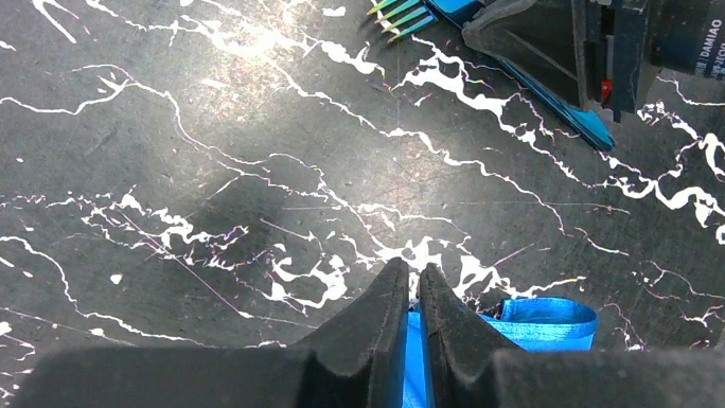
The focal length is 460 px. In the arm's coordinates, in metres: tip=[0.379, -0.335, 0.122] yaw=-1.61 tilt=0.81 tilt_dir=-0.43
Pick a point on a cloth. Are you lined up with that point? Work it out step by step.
Cloth: at (553, 330)
Spot straight below the gripper: (341, 218)
Gap right in the image ~ 0.112 m
Gap up in the image ~ -0.066 m
Image right, in the arm's axes = (cos(yaw), sin(yaw)) = (cos(-1.61), sin(-1.61)) = (-0.039, -0.999)
Image up, in the arm's axes = (-sin(yaw), cos(yaw)) = (0.999, -0.039)
Move = gap right * image right + gap up * image up = 0.112 * (-0.039, -0.999) + (-0.066) * (0.999, -0.039) = (-0.070, -0.109) m
Goal = tip + move = (0.379, -0.335) + (-0.070, -0.109) = (0.309, -0.444) m
Distance to move = sqrt((-0.070)**2 + (-0.109)**2) = 0.130 m
Lined up (within 0.02 m)? 0.130 >= 0.02, so no
